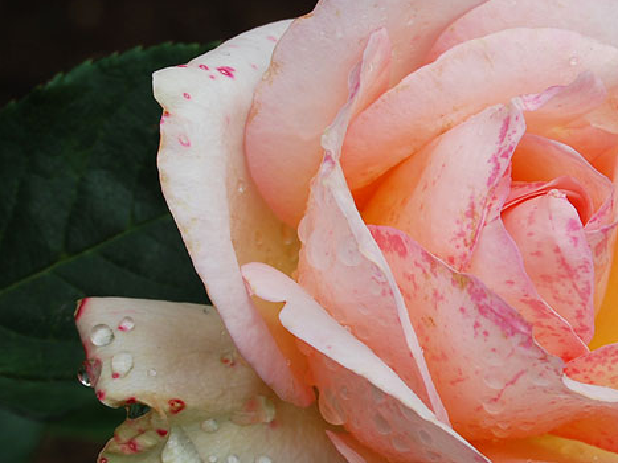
What's the physical length of the rose petal seen at [228, 195]?
A. 4.7 cm B. 9.8 cm C. 2.3 cm
A
Say the depth of the rose flower.
A. 17.3 cm B. 8.0 cm C. 25.4 cm D. 11.8 cm
C
